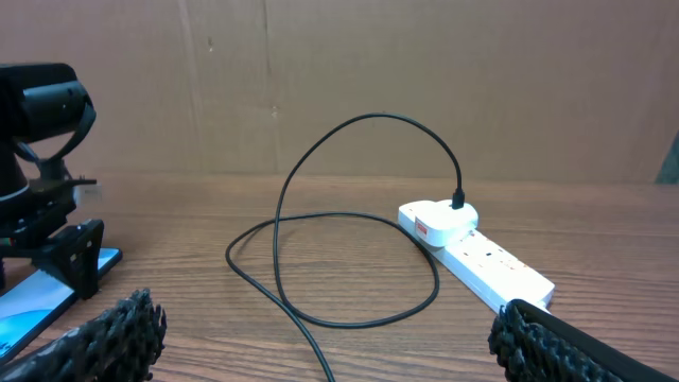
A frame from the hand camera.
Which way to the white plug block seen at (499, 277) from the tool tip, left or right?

right

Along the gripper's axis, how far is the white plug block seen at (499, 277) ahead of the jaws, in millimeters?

around 201 mm

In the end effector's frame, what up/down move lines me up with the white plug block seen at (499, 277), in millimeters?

148 mm down

